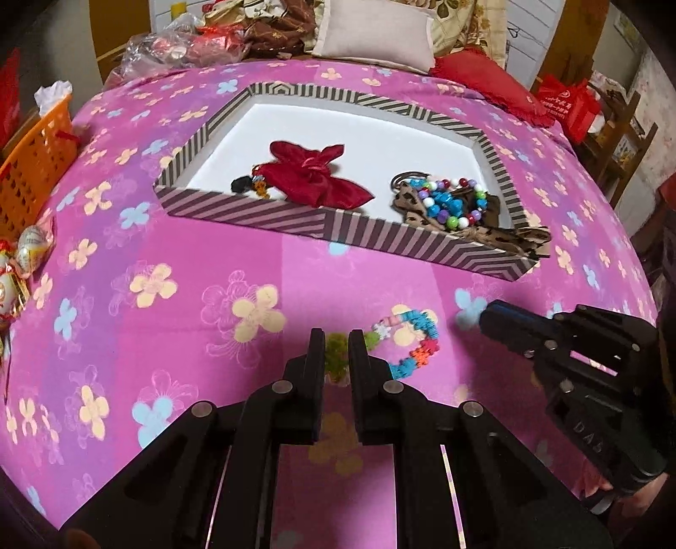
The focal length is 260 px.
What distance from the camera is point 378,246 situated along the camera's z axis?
19.3 cm

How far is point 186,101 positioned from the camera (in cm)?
32.2

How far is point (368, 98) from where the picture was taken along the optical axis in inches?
11.09

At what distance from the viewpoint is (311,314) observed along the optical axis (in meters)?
0.170

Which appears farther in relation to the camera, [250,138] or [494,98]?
[494,98]

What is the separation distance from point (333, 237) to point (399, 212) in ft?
0.233

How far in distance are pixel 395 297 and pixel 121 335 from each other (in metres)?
0.208

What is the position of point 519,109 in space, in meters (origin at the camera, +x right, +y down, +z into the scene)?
(0.532, -0.479, 0.488)

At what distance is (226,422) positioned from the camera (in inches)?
2.66

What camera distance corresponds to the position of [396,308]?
0.178 m

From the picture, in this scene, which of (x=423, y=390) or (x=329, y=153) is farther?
(x=329, y=153)

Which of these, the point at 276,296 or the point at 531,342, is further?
the point at 276,296

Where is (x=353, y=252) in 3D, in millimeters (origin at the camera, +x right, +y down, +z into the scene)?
(15, -18, 198)

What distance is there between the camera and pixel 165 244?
183mm

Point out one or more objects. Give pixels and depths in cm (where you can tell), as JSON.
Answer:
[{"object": "striped box", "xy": [402, 241], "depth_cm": 18.2}, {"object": "coloured bead bracelet", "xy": [448, 203]}, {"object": "red bow", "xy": [313, 178], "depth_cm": 17.2}]

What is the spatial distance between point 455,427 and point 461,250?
14.3cm

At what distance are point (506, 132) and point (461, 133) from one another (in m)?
0.239

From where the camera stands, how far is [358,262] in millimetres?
194
